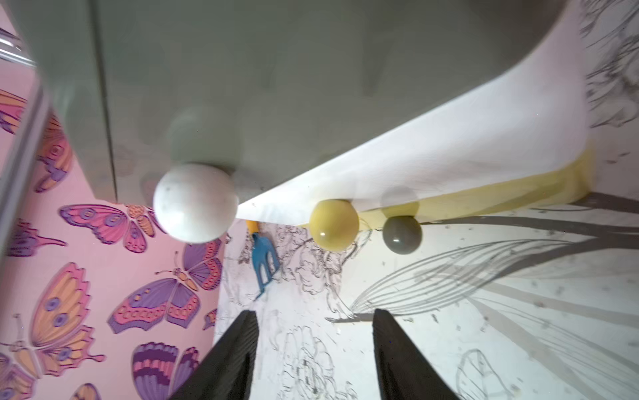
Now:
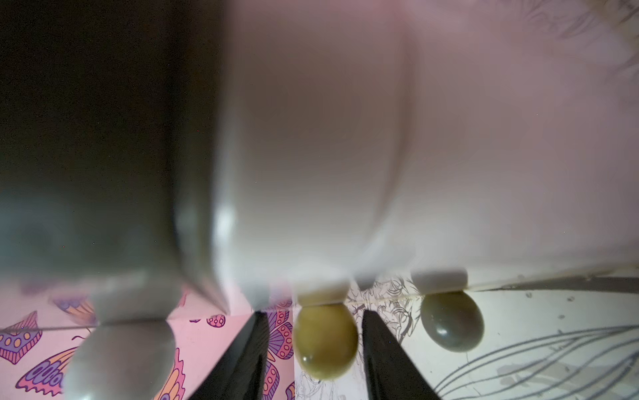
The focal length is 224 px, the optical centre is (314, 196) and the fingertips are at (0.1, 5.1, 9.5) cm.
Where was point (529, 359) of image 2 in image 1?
[436, 265]
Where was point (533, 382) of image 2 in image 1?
[435, 278]
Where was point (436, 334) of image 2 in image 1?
[391, 241]
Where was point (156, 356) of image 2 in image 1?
[228, 201]
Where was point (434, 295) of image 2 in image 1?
[395, 217]
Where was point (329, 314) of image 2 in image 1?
[342, 205]
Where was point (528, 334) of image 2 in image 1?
[440, 250]
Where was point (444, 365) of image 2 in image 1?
[377, 275]
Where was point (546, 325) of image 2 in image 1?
[452, 244]
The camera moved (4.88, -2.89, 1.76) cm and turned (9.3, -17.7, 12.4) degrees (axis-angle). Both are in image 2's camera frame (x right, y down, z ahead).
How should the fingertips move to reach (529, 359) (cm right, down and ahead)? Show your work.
Match in image 1: (436, 265)
Lens distortion: small
Without the rotation = (436, 265) rotated by (-9.3, 17.7, -12.4) degrees = (586, 286)
Disparity in y = 286 - 359 = -73 px
Pixels from centre = 286 - 196 = 90 px
Depth = (focal length * move down - pixels from centre * move ahead) / disparity = (224 * (-2.89) - 90 * 1.76) / (-73) = (-647.36 - 158.4) / (-73) = -805.76 / (-73) = 11.0 cm
Right of the camera: about 10.6 cm
Down from the camera: about 7.4 cm
From the fingertips = (right, down, depth) - fingertips = (10.6, 7.4, 11.0) - (0.1, 5.1, 9.5) = (10.5, 2.3, 1.5) cm
Between the fingers? no
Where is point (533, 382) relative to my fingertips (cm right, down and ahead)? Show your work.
Match in image 1: (435, 278)
Lens distortion: small
Without the rotation = (435, 278) rotated by (-9.3, 17.7, -12.4) degrees = (591, 306)
Disparity in y = 306 - 382 = -76 px
Pixels from centre = 306 - 196 = 110 px
Depth = (focal length * move down - pixels from centre * move ahead) / disparity = (224 * (-2.89) - 110 * 1.76) / (-76) = (-647.36 - 193.6) / (-76) = -840.96 / (-76) = 11.1 cm
Right of the camera: about 10.9 cm
Down from the camera: about 8.6 cm
From the fingertips = (right, down, depth) - fingertips = (10.9, 8.6, 11.1) - (0.1, 5.1, 9.5) = (10.8, 3.5, 1.6) cm
Between the fingers? no
